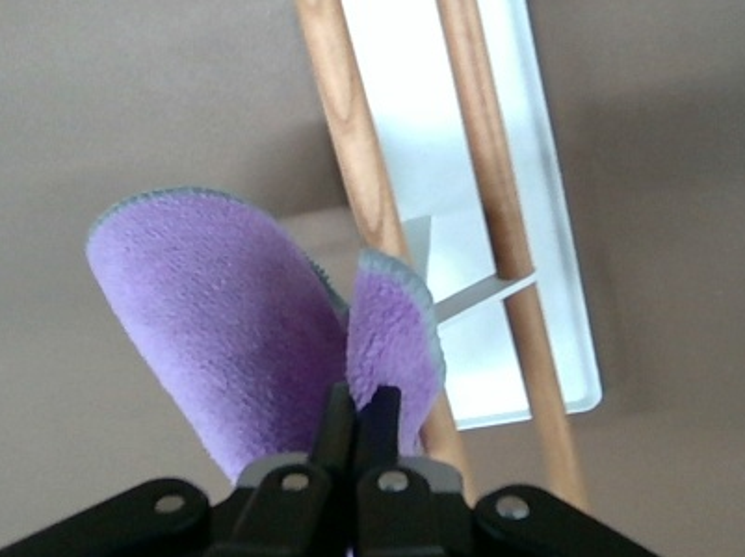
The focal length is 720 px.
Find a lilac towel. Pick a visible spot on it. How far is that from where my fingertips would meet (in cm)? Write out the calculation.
Where the fingertips would meet: pixel (362, 454), depth ~ 16.4 cm
Lilac towel: pixel (225, 331), depth ~ 17.9 cm
Ahead = object depth - fingertip depth = 17.9 - 16.4 = 1.5 cm
Right of the fingertips ~ -3.5 cm
Down from the fingertips ~ -2.5 cm
Straight-line distance = sqrt(ahead**2 + right**2 + down**2) = sqrt(1.5**2 + (-3.5)**2 + (-2.5)**2) = 4.6 cm
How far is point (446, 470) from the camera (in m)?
0.128
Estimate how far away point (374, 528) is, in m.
0.106
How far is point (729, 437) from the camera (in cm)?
39.1
